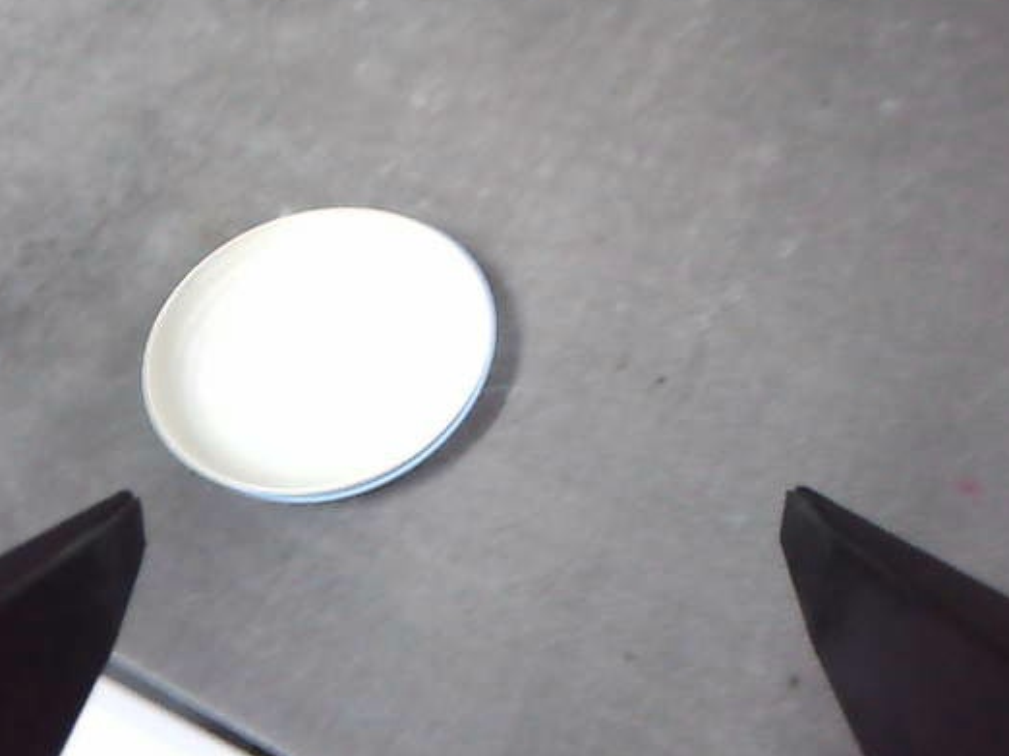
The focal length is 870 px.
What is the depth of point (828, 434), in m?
0.461
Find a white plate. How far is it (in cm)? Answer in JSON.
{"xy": [319, 354], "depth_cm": 53.2}
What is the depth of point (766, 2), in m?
0.658
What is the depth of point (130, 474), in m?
0.520
